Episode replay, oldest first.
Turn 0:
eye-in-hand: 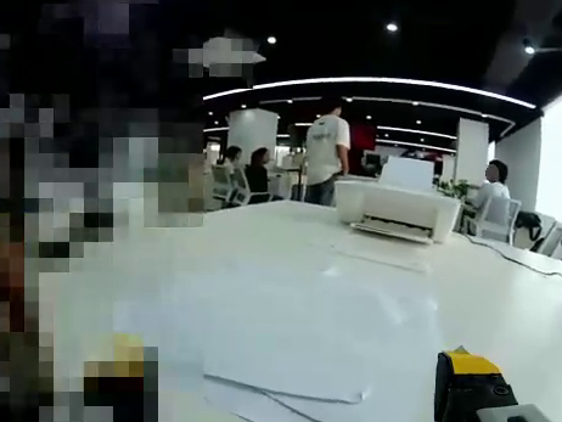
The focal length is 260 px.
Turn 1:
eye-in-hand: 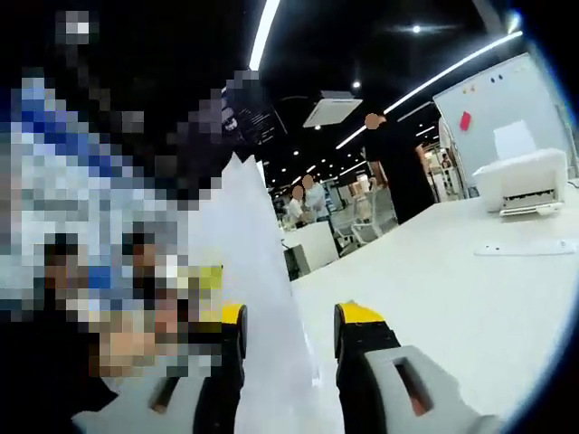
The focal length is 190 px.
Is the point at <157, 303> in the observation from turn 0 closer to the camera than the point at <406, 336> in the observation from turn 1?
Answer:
No
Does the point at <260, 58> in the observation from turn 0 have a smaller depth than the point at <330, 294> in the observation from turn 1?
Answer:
No
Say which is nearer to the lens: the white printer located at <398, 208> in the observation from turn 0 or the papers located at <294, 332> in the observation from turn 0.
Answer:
The papers
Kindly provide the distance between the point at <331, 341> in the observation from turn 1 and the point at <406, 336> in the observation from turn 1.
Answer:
0.117 m
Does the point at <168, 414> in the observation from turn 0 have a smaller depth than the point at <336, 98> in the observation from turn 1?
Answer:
Yes
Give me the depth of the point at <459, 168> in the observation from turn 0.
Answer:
4.375 m
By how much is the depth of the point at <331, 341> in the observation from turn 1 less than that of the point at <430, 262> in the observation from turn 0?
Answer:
0.278 m
